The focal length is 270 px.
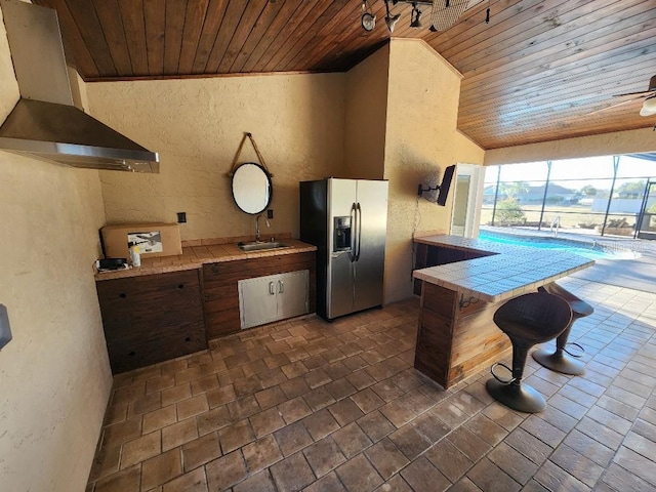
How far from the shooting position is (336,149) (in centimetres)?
394

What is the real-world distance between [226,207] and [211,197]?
192mm

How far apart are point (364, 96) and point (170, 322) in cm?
340

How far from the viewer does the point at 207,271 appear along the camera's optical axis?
266 centimetres

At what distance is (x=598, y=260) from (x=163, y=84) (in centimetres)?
893

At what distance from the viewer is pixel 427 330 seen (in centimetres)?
226

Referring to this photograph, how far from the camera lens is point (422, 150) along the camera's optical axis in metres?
3.64

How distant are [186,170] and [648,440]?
170 inches

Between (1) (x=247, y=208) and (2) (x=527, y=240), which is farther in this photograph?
(2) (x=527, y=240)

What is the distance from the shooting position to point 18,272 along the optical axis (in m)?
1.02

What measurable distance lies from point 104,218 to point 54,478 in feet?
7.18

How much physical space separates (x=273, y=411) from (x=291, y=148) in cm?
293

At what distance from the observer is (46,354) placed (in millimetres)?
1155

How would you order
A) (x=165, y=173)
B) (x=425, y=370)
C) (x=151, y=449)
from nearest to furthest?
(x=151, y=449) < (x=425, y=370) < (x=165, y=173)

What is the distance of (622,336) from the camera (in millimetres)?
3014

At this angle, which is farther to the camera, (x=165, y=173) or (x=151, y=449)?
(x=165, y=173)

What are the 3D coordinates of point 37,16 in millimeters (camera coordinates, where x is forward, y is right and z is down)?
(1277, -1358, -1070)

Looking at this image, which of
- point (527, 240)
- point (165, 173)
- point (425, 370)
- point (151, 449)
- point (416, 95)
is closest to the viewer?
point (151, 449)

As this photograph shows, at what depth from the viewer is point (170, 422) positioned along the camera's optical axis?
72.9 inches

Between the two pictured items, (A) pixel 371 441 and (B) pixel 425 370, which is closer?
(A) pixel 371 441

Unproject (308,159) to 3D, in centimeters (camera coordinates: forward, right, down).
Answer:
(371, -27, -118)

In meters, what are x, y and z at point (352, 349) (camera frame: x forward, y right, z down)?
(2.72, 0.24, 1.02)

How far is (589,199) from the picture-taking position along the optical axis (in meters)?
10.8
